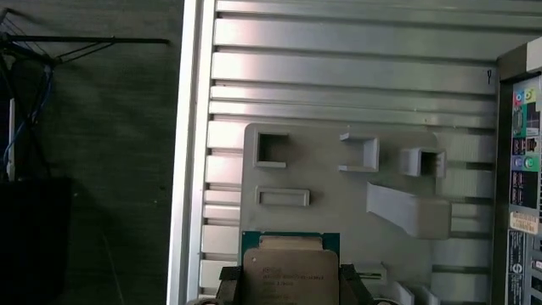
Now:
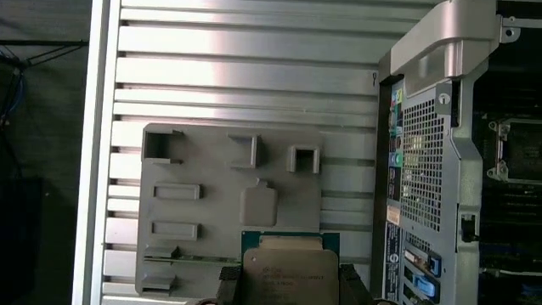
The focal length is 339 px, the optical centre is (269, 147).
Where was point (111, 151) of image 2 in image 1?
[207, 153]
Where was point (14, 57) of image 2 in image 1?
[45, 54]
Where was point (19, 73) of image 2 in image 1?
[50, 70]
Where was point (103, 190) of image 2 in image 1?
[198, 196]
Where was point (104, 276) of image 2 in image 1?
[200, 288]
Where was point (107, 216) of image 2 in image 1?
[203, 223]
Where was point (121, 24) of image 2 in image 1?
[216, 16]
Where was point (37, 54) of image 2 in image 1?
[68, 51]
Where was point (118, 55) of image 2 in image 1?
[213, 50]
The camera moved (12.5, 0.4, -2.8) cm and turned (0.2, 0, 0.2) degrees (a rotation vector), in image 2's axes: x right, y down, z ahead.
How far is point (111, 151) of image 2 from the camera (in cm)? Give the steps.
In image 1: (207, 153)
Lens distortion: small
Corrected for the turn = (207, 153) rotated by (-0.2, 0, -0.2) degrees = (207, 154)
Parallax in x = 207 - 111 = 96 px
Pixels from centre = 207 - 269 = -62 px
Depth = (focal length · move right - pixels from centre · move ahead) / parallax = (339 · 12.5 - (-62) · (-2.8)) / 96 = (4237.5 - 173.6) / 96 = 4063.9 / 96 = 42.3 cm
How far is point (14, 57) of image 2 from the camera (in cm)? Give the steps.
In image 1: (45, 54)
Lens distortion: small
Corrected for the turn = (45, 54) rotated by (-0.2, 0, -0.2) degrees = (45, 56)
Parallax in x = 45 - 14 = 31 px
Pixels from centre = 45 - 269 = -224 px
Depth = (focal length · move right - pixels from centre · move ahead) / parallax = (339 · 12.5 - (-224) · (-2.8)) / 31 = (4237.5 - 627.2) / 31 = 3610.3 / 31 = 116.5 cm
